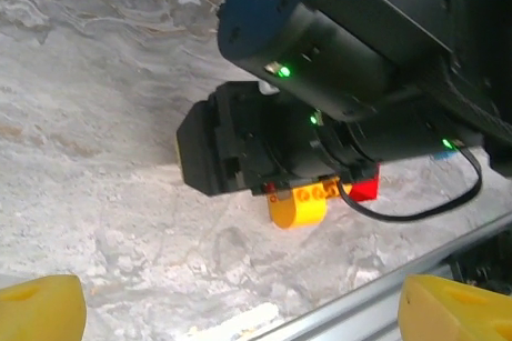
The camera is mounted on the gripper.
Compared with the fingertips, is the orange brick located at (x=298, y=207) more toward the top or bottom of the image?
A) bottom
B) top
B
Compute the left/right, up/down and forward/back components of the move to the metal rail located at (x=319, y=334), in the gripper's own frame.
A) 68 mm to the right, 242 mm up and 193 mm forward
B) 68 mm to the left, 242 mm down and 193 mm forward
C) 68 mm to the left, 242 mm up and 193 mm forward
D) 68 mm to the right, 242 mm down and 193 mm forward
D
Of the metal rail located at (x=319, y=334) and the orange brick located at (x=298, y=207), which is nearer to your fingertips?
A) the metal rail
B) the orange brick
B
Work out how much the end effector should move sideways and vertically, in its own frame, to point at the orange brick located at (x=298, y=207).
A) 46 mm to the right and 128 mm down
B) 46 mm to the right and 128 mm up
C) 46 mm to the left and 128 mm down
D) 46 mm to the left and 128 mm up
A
